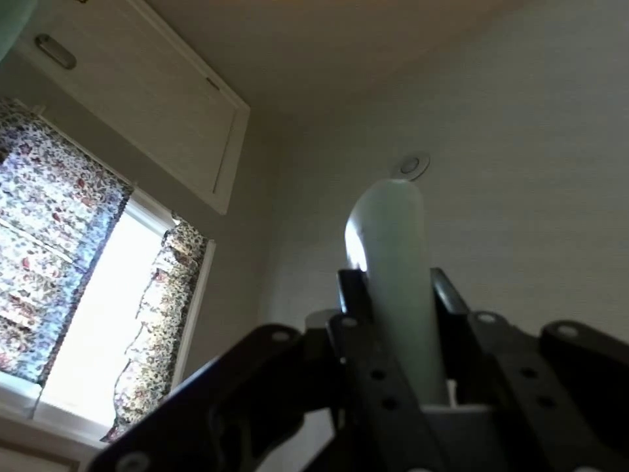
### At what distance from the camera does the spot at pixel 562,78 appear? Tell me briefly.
The spot at pixel 562,78 sits about 2.33 metres away.

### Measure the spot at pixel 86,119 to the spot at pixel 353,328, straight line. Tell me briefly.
My estimate is 2.40 metres.

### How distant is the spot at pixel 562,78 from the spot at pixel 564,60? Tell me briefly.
Approximately 0.12 metres.

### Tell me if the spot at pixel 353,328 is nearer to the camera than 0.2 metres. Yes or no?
Yes.

